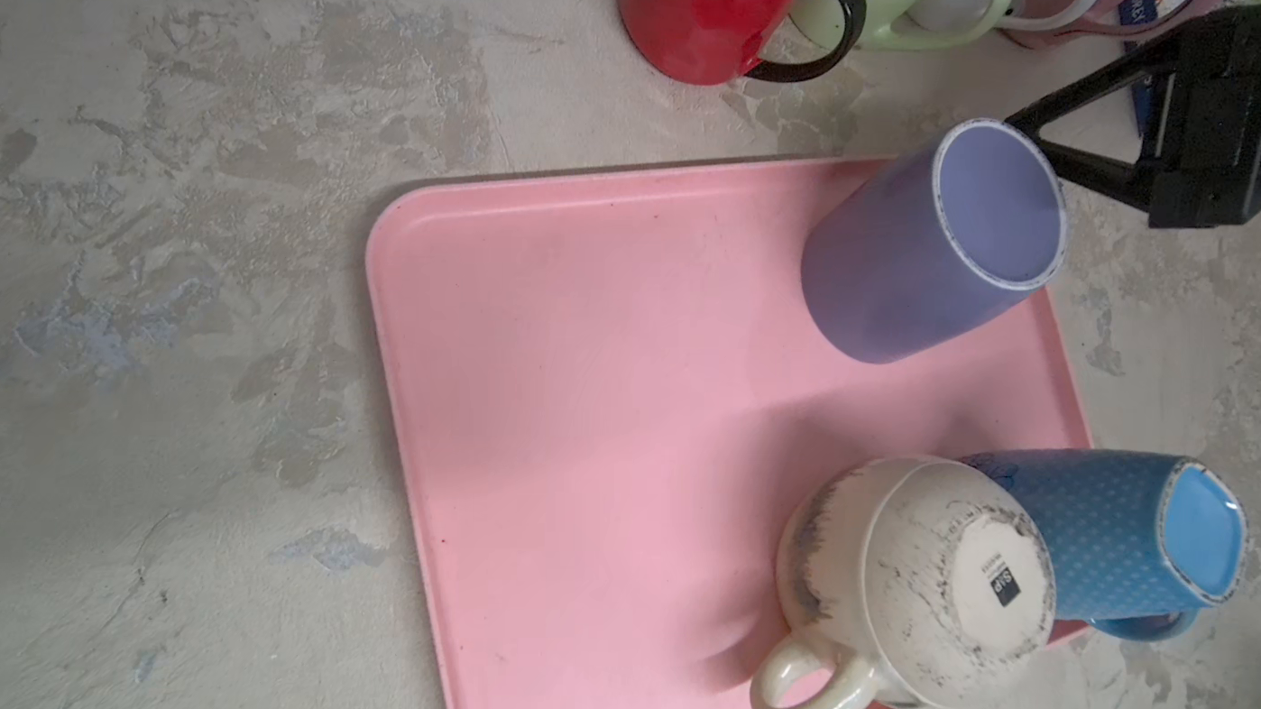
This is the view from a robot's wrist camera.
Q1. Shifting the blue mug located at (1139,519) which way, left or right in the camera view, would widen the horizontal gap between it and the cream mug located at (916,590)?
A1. right

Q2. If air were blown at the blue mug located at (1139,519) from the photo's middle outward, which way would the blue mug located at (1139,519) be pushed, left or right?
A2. right

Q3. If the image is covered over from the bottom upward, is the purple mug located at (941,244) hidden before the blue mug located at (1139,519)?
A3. no

